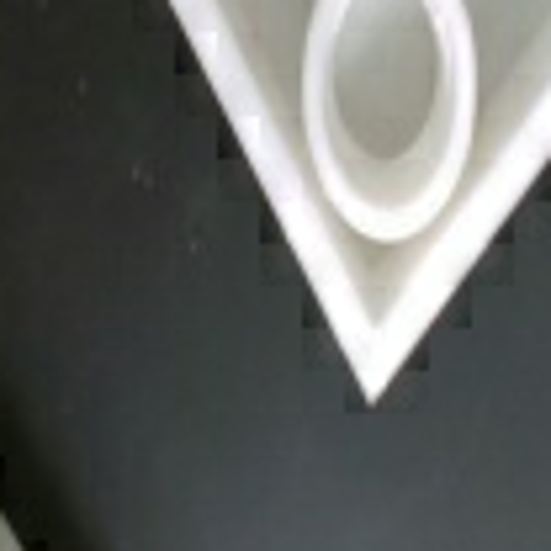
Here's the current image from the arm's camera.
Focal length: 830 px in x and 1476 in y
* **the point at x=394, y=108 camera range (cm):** 17.8
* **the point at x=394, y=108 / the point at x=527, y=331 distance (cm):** 4.3
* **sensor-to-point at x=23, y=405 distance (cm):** 19.7
